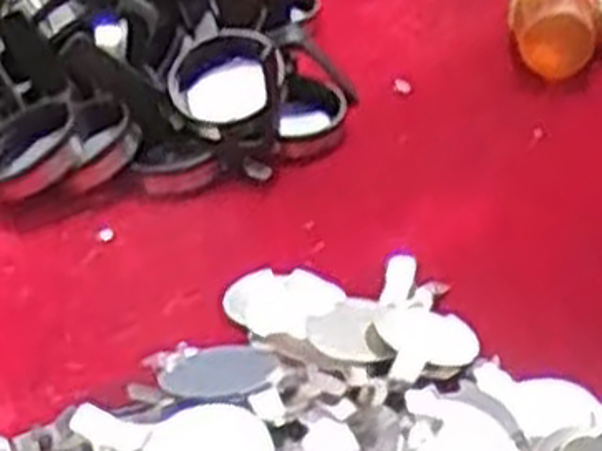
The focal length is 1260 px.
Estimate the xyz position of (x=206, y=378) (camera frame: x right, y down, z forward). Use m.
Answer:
(-0.043, 0.070, 0.581)

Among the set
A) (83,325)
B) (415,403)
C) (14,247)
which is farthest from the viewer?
(14,247)

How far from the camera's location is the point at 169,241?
74.1 cm

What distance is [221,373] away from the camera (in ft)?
1.917

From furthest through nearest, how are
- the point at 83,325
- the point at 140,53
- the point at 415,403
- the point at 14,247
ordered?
the point at 140,53, the point at 14,247, the point at 83,325, the point at 415,403

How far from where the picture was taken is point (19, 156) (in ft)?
2.609

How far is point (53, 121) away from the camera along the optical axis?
2.665 feet

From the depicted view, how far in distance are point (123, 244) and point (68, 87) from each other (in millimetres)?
127

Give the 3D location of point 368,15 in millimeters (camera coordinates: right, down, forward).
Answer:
(53, -163, 969)

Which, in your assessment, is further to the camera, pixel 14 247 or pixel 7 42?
pixel 7 42

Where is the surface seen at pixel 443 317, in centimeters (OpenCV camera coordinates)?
(7.5, 4.8, 66.0)

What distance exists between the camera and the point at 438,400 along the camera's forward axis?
1.817ft

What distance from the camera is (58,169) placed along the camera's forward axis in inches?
30.92

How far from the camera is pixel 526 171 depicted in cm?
76.7

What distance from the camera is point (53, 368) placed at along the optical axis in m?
0.661

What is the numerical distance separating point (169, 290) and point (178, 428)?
181 mm

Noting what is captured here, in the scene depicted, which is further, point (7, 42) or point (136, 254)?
point (7, 42)

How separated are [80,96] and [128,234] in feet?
0.366

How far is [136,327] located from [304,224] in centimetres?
12.2

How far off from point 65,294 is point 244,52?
20.7cm

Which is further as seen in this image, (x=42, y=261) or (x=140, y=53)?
(x=140, y=53)

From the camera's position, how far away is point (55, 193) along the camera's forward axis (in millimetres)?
789

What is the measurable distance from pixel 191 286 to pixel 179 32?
0.201 meters
